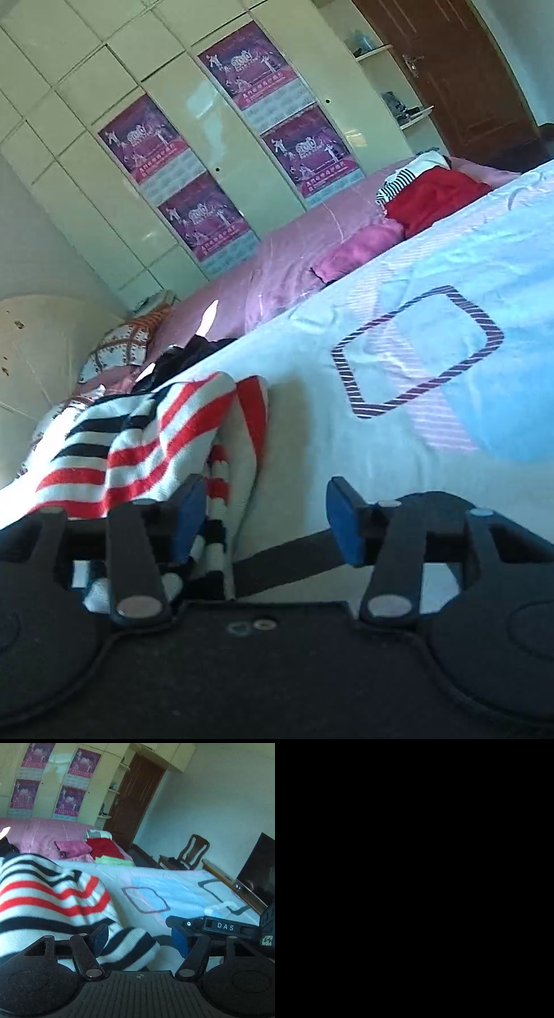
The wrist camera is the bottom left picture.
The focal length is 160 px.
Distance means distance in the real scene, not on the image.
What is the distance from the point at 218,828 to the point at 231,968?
256.6cm

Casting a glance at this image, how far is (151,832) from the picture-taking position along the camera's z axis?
3.308m

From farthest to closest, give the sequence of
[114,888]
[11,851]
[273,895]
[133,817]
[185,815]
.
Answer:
1. [133,817]
2. [185,815]
3. [273,895]
4. [11,851]
5. [114,888]

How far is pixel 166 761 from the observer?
2.373m

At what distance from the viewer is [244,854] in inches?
71.81

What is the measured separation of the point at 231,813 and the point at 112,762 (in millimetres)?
1991

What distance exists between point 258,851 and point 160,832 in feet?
6.557

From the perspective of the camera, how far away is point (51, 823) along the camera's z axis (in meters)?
1.473

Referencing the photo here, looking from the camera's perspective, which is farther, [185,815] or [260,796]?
[185,815]

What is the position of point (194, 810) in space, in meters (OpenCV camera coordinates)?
(0.984, -1.245, 2.484)

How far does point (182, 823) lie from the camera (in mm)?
2679

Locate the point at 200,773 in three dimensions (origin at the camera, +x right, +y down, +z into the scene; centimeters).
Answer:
(116.9, -203.8, 232.0)

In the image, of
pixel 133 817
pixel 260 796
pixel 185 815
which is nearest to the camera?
pixel 260 796

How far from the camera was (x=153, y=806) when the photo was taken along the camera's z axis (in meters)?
3.268

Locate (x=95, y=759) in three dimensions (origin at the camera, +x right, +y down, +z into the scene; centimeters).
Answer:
(-63.5, -181.6, 179.5)

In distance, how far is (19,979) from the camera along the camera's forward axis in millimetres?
43

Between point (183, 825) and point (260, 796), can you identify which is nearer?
point (260, 796)

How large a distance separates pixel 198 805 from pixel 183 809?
306 millimetres

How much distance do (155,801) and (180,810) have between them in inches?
30.90

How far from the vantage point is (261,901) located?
1447 millimetres

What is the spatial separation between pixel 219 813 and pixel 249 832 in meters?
0.602

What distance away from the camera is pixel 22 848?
2.934 ft

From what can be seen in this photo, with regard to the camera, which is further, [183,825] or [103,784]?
[183,825]
